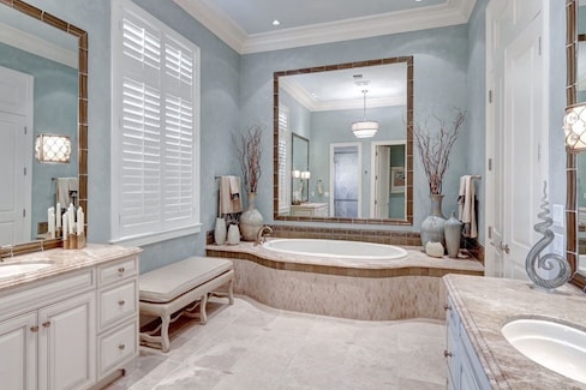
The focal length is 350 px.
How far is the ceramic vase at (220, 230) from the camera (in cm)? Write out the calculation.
Edges: (220, 217), (220, 245)
Real span ≈ 33.0 cm
Span in the image = 245 − 217 = 28 px
Depth = focal length × real span ÷ span in the image = 350 × 33.0 ÷ 28 = 412.5 cm
